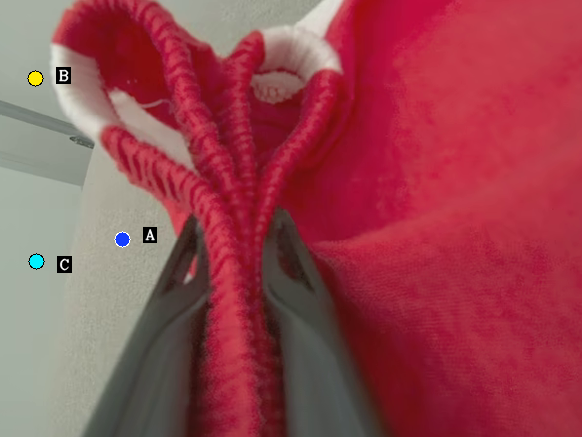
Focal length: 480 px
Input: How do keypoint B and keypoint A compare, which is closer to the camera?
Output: Keypoint A is closer.
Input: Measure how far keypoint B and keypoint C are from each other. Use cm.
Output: ~42cm
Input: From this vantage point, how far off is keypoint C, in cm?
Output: I'd estimate 93cm.
